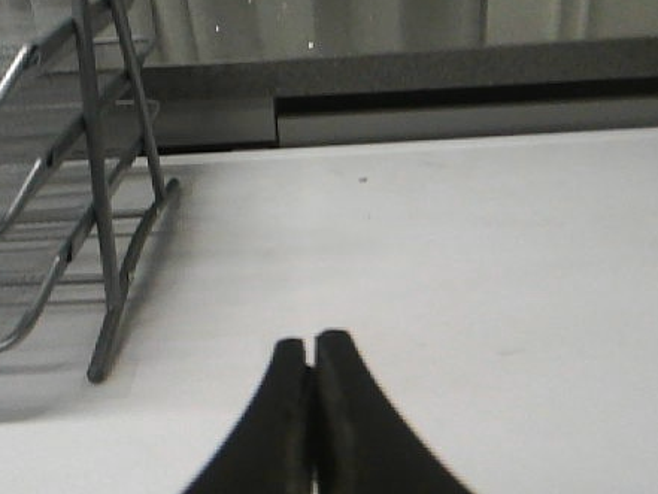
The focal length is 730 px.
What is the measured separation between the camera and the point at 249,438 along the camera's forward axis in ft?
0.279

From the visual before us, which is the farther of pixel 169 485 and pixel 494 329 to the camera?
pixel 494 329

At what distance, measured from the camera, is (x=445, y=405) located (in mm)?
412

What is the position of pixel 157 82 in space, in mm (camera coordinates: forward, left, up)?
(721, 172, 164)

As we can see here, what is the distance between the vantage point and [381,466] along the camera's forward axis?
7.8 cm

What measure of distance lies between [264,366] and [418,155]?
0.344 metres

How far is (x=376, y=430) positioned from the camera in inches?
3.35

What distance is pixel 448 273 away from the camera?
0.530m

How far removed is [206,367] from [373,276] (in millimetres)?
145

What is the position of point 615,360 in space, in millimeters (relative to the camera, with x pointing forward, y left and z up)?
(439, -165, -65)

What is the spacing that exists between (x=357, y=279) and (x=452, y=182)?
18.3 cm

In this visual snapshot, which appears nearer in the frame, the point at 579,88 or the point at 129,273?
the point at 129,273

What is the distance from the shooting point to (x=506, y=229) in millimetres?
587

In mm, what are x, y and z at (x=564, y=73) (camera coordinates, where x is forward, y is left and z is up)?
(720, -231, 170)

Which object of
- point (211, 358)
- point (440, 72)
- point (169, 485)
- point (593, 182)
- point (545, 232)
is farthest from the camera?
point (440, 72)

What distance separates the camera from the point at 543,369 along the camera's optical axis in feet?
1.426

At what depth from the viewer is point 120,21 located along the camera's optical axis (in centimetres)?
51.2

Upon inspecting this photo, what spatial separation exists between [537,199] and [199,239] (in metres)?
0.286

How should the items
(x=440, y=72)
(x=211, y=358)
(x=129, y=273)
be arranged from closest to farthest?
(x=211, y=358)
(x=129, y=273)
(x=440, y=72)

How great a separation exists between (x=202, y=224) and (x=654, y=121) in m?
0.472

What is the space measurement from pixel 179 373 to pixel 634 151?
0.491 metres

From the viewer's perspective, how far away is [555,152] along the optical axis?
0.712 m

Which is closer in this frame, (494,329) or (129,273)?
(494,329)
